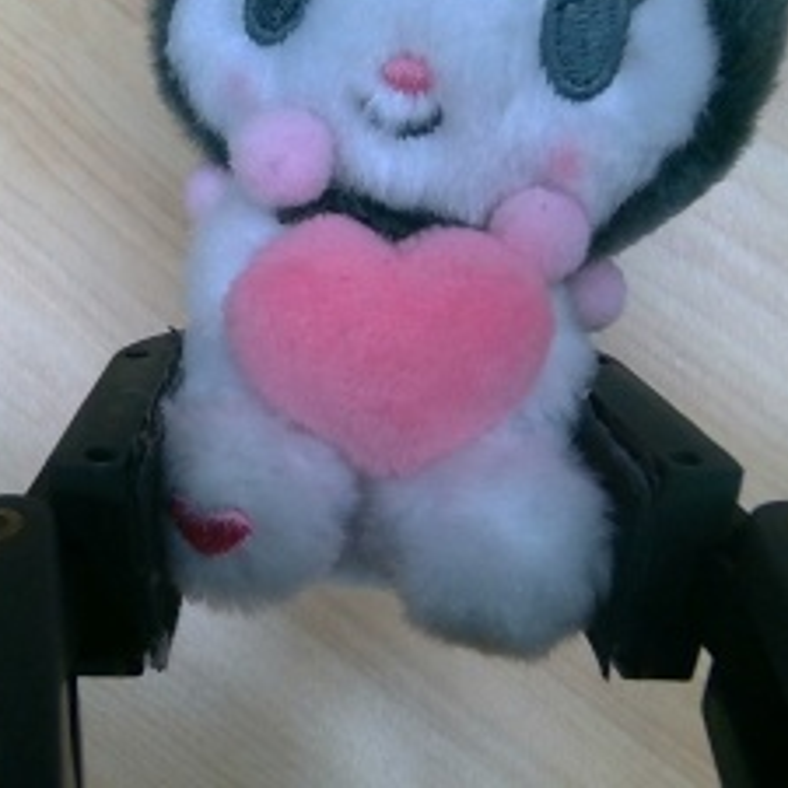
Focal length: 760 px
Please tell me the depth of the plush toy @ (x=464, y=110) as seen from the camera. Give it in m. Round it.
0.06 m.

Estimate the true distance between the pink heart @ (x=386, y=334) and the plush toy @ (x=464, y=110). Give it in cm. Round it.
2 cm.

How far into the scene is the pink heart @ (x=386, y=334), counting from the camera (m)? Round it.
0.06 m.

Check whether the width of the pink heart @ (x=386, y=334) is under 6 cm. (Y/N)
Y.

